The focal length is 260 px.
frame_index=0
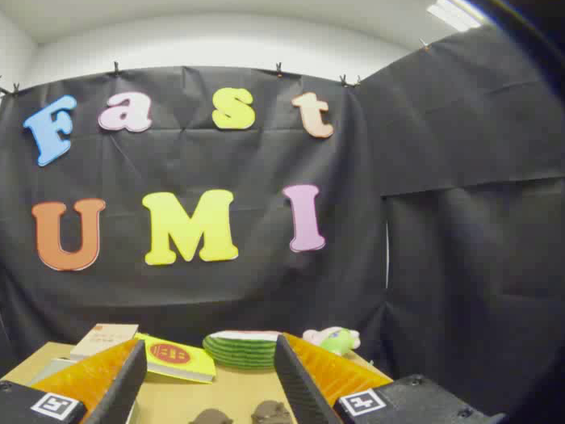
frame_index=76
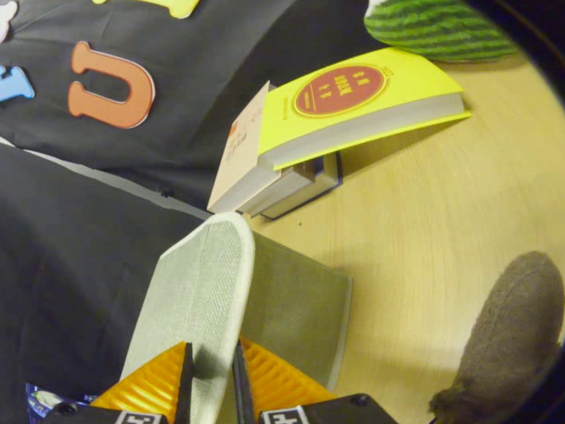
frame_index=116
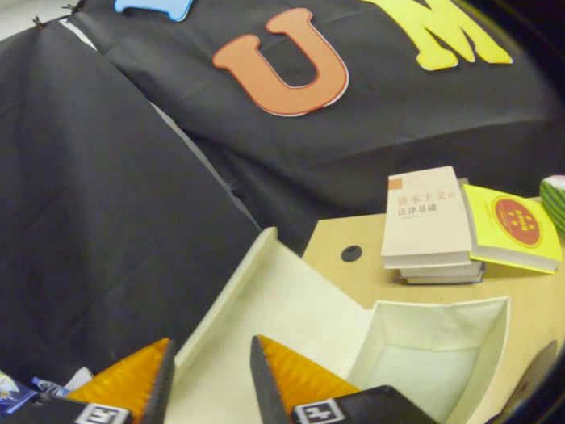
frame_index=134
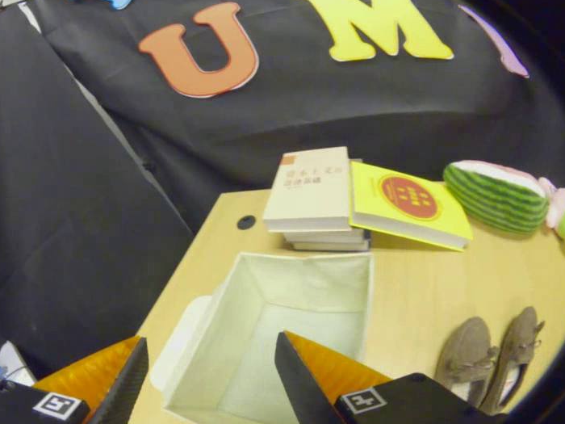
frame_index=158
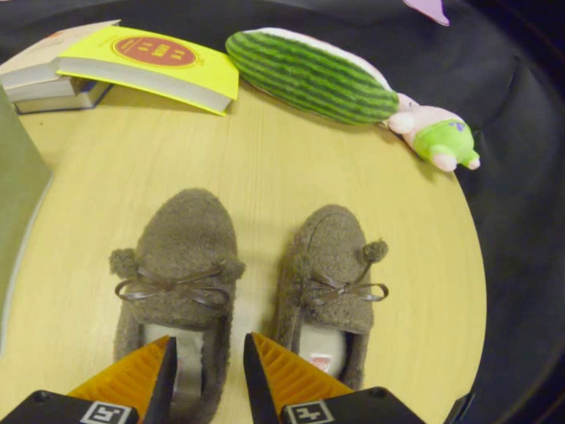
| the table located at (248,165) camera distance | 0.322 m |
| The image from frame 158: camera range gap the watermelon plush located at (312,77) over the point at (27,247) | 0.171 m |
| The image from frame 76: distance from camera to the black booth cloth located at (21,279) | 0.647 m |
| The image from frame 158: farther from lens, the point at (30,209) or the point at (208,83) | the point at (208,83) |
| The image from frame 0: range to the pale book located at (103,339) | 0.585 m |
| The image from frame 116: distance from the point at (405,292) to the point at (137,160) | 0.847 m |
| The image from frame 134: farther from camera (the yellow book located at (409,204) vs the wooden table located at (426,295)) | the yellow book |
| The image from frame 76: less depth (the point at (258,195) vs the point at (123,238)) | the point at (258,195) |
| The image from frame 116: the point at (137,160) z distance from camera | 0.738 m |
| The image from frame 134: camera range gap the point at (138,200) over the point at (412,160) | 0.116 m |
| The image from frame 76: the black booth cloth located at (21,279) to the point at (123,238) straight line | 0.526 m |
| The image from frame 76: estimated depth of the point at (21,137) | 0.748 m |
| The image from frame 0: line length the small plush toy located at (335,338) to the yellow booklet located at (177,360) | 0.487 m |
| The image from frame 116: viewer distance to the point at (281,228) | 0.999 m |
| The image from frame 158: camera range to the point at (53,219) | 0.209 m |
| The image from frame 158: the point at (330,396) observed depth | 0.079 m |
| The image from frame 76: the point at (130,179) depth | 0.947 m |
